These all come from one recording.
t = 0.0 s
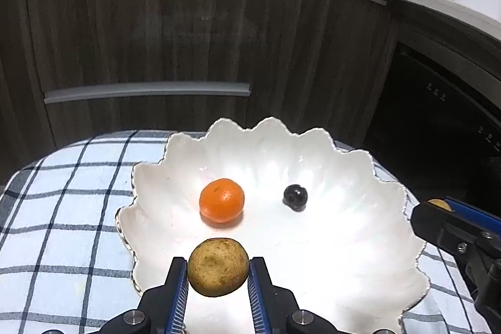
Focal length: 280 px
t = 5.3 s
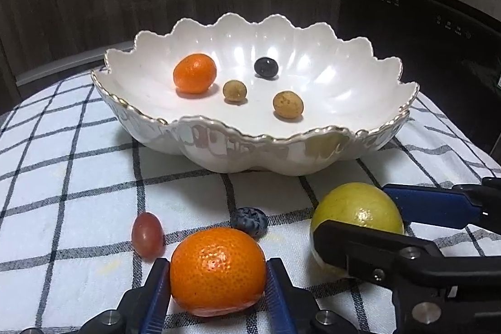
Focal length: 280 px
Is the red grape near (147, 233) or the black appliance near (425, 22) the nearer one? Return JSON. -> {"value": "red grape"}
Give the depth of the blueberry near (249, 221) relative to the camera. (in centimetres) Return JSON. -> {"value_cm": 15.8}
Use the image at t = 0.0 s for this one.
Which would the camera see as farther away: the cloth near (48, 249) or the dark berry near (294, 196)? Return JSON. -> {"value": "dark berry"}
